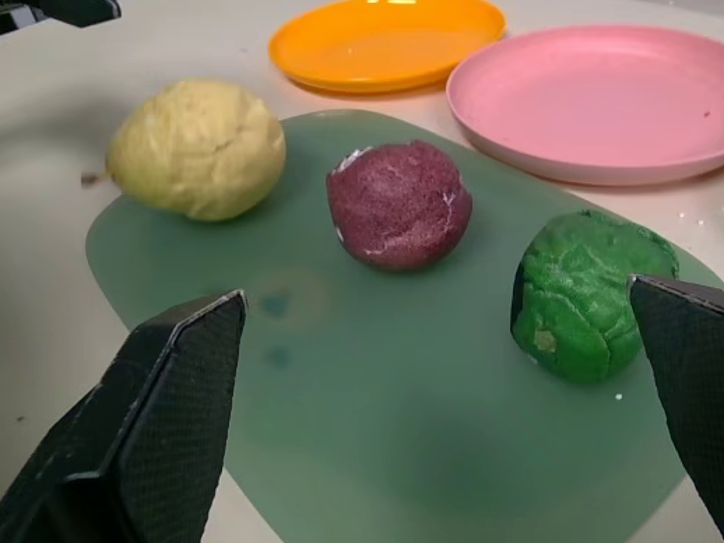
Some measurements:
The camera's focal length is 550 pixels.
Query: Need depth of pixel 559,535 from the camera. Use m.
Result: approx. 0.164 m
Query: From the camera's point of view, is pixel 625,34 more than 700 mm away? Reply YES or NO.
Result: NO
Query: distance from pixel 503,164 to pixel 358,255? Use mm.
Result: approx. 121 mm
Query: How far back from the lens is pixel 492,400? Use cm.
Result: approx. 20.1 cm
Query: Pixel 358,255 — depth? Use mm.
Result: approx. 245 mm
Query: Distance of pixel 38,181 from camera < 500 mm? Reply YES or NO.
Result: YES
